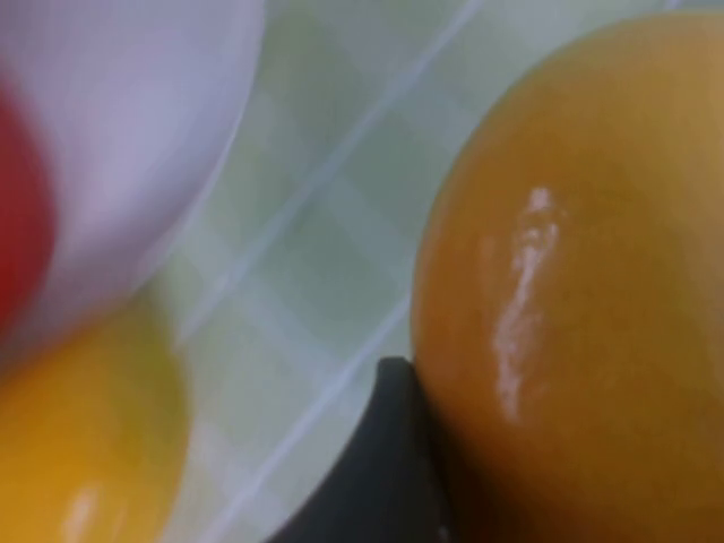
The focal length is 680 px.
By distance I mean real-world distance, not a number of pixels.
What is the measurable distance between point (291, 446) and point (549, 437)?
0.14 metres

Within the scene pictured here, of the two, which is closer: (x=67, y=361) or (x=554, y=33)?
(x=67, y=361)

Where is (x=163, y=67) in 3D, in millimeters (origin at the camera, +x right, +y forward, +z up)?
(-60, 218, 68)

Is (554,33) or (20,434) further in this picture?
(554,33)

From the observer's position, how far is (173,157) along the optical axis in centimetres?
21.5

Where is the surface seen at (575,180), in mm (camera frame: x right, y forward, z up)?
(27, 84, 12)

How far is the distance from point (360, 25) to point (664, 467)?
0.18 metres

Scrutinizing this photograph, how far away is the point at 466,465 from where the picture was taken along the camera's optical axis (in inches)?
3.74

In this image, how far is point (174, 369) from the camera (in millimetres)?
197

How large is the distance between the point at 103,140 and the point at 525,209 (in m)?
0.17

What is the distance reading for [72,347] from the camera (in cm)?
17.3

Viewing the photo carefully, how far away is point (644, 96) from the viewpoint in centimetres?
8.3

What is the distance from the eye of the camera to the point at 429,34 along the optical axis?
0.22 m

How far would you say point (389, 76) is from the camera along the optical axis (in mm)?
223

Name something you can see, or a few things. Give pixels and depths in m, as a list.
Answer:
- mango [78,442]: 0.163 m

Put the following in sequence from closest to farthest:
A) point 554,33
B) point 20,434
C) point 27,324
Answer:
point 20,434 < point 27,324 < point 554,33

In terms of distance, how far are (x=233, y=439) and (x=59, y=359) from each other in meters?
0.06

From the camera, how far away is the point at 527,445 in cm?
8.6
